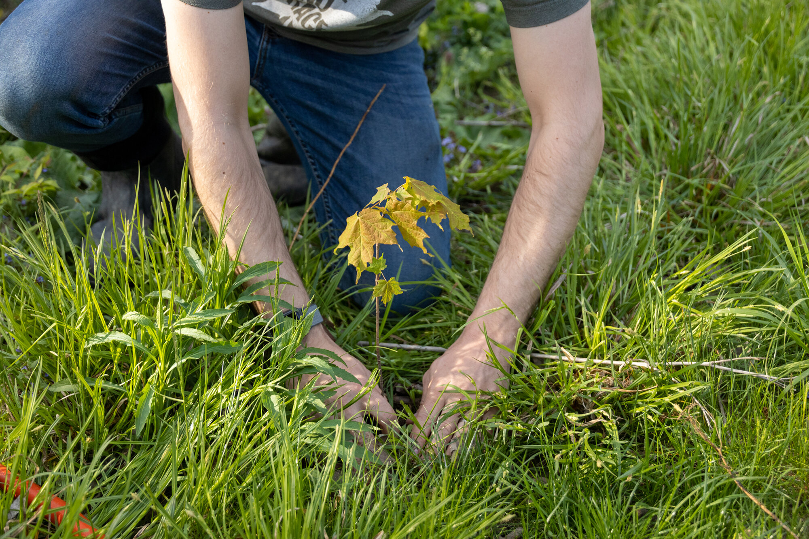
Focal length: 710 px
If you measured the dry stick on ground at pixel (586, 360) with a tape, what would you get along its longest side?
roughly 20.5 inches
distance from camera to the dry stick on ground at pixel (586, 360)?
roughly 33.5 inches
